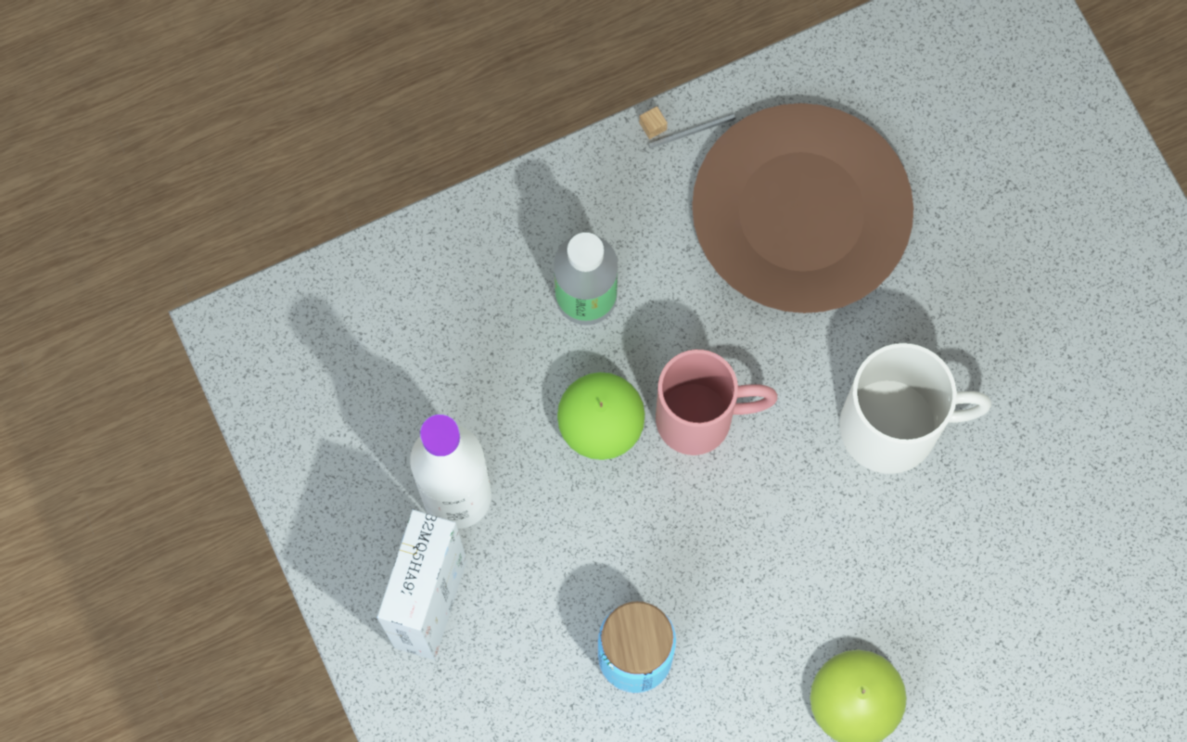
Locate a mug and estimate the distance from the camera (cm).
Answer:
(902, 408), 206.9 cm

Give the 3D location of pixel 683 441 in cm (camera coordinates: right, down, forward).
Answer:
(7.7, 6.0, 201.7)

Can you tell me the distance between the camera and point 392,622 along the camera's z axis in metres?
1.86

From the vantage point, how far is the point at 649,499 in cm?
205.3

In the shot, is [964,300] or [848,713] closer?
[848,713]

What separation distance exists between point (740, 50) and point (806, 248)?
0.98 meters

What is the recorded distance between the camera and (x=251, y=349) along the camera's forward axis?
208.9 centimetres

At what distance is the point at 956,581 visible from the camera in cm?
203.4

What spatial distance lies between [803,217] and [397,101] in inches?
40.54

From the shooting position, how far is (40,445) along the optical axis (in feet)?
9.54

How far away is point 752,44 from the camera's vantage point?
304.2 centimetres

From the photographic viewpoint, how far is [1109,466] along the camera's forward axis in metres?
2.06

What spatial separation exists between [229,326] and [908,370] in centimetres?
59.8

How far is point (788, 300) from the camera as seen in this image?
6.838 feet

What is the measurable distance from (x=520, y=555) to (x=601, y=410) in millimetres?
149

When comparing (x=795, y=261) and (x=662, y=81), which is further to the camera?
(x=662, y=81)

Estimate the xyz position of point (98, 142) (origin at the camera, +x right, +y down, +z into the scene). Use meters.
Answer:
(-0.630, -0.291, 3.010)

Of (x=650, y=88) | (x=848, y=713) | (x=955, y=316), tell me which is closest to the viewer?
(x=848, y=713)
